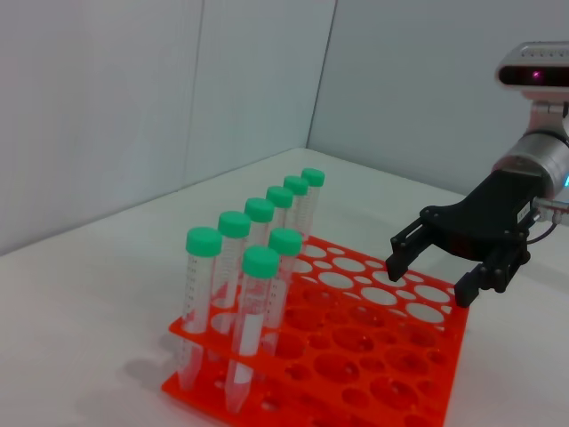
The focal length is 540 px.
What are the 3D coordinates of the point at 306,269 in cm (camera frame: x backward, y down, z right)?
(-45.8, 4.5, 2.4)

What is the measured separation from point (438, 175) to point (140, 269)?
23.41 inches

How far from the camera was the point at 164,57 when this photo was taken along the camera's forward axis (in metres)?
0.574

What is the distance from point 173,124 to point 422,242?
0.330 meters

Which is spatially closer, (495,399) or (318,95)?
(495,399)

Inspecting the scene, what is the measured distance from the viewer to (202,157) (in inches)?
27.75

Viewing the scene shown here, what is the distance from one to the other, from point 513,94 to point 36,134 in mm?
690

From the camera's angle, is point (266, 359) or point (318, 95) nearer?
point (266, 359)

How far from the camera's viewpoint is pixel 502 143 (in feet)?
2.844

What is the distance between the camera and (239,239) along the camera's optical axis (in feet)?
1.131

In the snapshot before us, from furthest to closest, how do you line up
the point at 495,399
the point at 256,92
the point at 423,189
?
the point at 423,189 → the point at 256,92 → the point at 495,399

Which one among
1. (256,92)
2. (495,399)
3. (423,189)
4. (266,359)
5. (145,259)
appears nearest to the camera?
(266,359)

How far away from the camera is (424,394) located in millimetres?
322

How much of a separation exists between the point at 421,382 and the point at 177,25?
43.4cm

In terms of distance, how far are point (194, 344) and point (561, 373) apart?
0.328 meters

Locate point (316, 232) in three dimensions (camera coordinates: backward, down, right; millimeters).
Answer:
(-646, 20, 45)

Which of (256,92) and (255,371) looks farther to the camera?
(256,92)

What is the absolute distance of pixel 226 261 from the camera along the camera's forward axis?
1.155 feet

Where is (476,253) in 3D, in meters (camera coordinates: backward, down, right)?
(-0.421, 0.029, 0.152)

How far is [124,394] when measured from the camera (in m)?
0.348

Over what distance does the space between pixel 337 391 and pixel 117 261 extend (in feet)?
0.873

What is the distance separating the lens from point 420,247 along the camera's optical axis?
0.435m

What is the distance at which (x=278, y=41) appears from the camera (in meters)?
0.782
